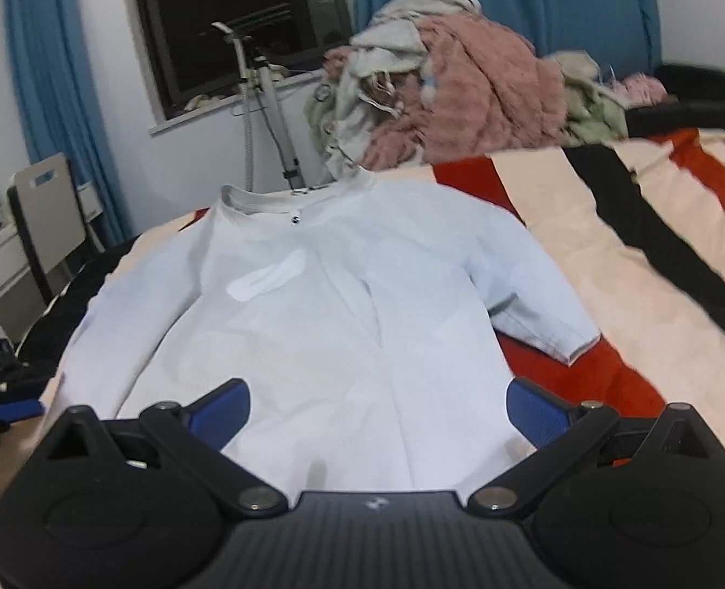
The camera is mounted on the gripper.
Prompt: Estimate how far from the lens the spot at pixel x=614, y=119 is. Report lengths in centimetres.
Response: 98.2 cm

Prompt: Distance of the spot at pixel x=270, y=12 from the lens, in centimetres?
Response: 144.7 cm

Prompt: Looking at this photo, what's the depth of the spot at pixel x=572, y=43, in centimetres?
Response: 132.9 cm

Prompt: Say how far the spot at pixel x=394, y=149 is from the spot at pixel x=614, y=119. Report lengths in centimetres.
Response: 70.6 cm

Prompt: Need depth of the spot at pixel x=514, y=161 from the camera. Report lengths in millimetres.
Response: 548 mm

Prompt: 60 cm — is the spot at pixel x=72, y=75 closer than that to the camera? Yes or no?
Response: No

